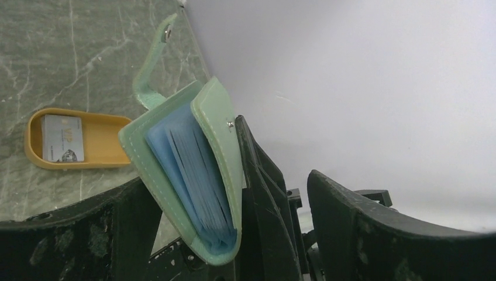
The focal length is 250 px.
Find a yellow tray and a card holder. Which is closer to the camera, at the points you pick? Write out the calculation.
Yellow tray: at (102, 125), depth ~ 52.2 cm
Card holder: at (205, 124), depth ~ 9.7 cm
Depths: 9.7 < 52.2
Closer to the camera: card holder
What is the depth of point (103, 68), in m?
0.57
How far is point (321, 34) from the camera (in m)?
0.68
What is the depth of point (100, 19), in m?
0.60
